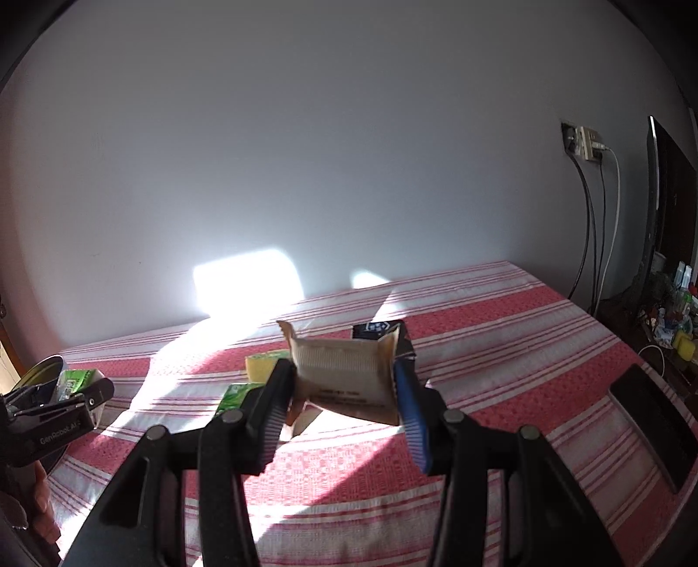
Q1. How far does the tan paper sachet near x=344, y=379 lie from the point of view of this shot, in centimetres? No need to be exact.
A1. The range from the camera to the tan paper sachet near x=344, y=379 is 11 cm.

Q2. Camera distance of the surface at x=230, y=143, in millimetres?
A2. The distance between the lens and the surface at x=230, y=143 is 333 mm.

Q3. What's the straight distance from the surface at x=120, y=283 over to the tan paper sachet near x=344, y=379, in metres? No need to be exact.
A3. The actual distance between the surface at x=120, y=283 and the tan paper sachet near x=344, y=379 is close to 0.55 m.

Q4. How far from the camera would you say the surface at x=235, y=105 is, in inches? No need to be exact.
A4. The surface at x=235, y=105 sits 12 in from the camera.

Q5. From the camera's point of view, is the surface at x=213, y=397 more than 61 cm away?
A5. no

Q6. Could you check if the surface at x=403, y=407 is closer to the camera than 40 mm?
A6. no

